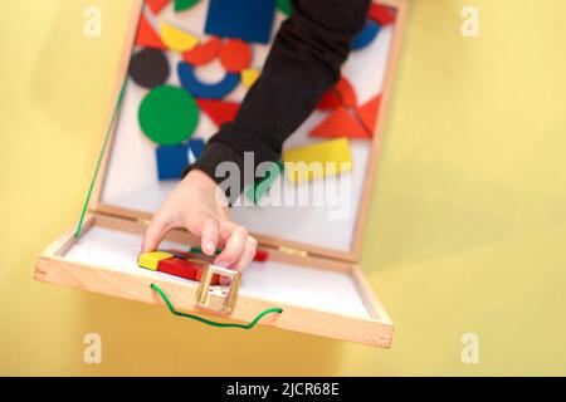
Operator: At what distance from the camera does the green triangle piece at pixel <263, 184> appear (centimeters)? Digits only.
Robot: 77.2
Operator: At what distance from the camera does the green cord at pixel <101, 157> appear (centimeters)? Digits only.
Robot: 75.7
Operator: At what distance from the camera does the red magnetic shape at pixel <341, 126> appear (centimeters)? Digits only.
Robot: 78.7
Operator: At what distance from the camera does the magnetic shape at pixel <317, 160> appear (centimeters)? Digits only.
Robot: 78.8
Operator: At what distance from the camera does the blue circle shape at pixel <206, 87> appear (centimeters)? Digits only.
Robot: 78.5
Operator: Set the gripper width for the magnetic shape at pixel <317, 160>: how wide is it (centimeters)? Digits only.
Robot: 3.0
